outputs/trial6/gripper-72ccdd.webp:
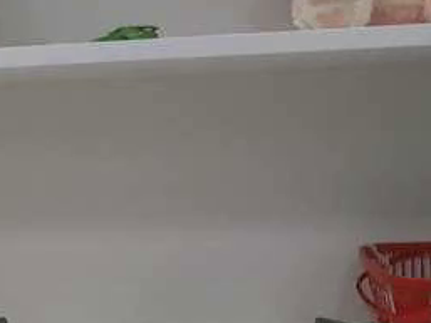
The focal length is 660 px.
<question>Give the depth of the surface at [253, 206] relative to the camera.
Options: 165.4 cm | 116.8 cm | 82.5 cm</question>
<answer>82.5 cm</answer>
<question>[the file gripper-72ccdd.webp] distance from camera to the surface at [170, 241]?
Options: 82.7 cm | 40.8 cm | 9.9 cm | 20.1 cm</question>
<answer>82.7 cm</answer>
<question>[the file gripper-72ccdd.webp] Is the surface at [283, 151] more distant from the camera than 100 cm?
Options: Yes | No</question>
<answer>No</answer>
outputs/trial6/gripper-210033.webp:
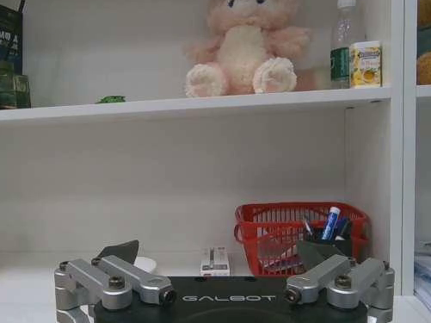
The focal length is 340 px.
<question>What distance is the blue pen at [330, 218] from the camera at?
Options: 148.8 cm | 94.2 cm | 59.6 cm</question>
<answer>59.6 cm</answer>
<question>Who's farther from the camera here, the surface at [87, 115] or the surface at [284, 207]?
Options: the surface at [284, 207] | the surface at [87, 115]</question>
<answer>the surface at [284, 207]</answer>
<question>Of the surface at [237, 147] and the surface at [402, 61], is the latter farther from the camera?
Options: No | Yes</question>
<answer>No</answer>
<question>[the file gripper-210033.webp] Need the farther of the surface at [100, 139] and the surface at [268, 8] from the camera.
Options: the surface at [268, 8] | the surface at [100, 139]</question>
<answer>the surface at [100, 139]</answer>
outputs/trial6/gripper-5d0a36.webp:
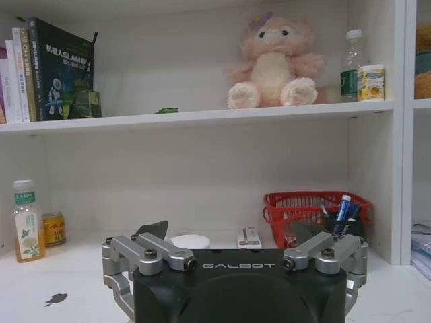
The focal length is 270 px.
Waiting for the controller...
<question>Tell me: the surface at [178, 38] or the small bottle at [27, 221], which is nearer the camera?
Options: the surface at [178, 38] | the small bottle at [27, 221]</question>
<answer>the small bottle at [27, 221]</answer>
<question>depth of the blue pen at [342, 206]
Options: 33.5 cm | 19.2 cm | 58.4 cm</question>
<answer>58.4 cm</answer>
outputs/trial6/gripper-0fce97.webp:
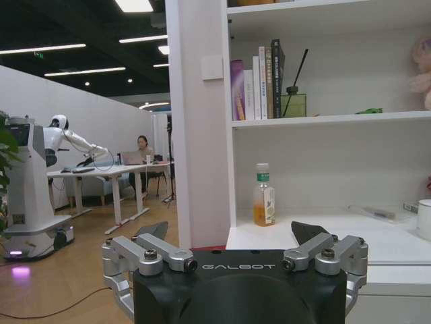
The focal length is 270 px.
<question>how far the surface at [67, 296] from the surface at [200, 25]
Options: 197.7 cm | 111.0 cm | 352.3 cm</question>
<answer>197.7 cm</answer>
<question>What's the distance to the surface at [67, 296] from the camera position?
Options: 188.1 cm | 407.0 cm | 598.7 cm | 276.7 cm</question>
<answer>188.1 cm</answer>
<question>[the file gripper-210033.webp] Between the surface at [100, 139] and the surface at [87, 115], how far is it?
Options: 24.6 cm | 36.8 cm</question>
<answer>24.6 cm</answer>
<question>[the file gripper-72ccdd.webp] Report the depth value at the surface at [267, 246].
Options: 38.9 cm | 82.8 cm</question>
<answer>82.8 cm</answer>
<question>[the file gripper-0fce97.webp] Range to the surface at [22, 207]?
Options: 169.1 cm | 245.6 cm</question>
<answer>245.6 cm</answer>
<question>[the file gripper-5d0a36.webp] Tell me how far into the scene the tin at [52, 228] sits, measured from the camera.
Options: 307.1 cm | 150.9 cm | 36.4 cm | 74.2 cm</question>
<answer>74.2 cm</answer>
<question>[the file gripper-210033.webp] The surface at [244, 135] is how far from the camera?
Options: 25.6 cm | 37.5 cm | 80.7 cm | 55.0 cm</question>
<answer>80.7 cm</answer>
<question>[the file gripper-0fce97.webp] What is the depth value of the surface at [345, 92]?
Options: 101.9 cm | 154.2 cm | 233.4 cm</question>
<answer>101.9 cm</answer>
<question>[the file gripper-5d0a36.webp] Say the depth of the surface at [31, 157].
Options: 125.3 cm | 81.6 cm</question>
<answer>81.6 cm</answer>
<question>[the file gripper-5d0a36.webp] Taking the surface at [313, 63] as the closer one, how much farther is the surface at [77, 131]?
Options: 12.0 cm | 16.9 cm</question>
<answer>16.9 cm</answer>
